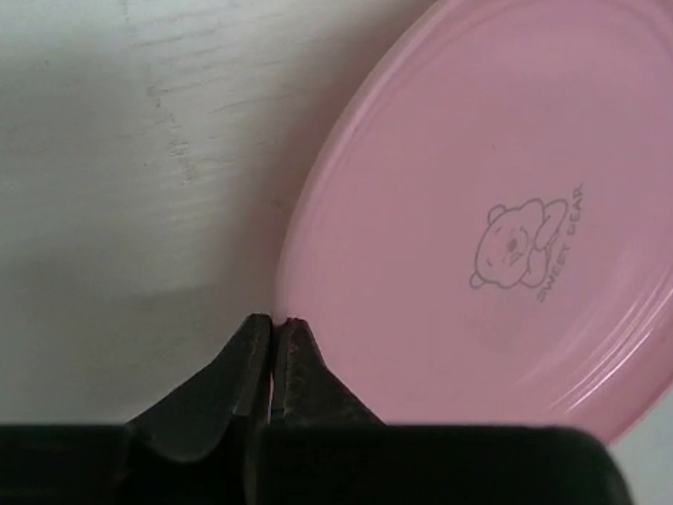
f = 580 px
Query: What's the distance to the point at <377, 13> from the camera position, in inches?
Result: Its depth is about 6.0 inches.
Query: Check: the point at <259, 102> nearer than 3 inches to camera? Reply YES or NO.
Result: NO.
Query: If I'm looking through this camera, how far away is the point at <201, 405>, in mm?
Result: Close to 86 millimetres.
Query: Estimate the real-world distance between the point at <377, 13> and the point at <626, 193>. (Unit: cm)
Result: Somewhere around 11.4 centimetres.
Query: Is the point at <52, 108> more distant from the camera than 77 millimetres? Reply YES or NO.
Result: YES.
